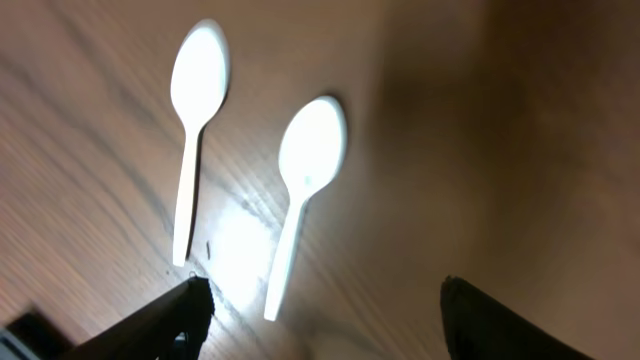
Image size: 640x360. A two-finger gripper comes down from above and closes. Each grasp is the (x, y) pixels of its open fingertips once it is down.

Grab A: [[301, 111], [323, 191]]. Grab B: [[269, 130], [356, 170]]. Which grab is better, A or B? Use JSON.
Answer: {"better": "B", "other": "slips"}

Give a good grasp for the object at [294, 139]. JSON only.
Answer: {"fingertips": [[268, 137], [354, 171]]}

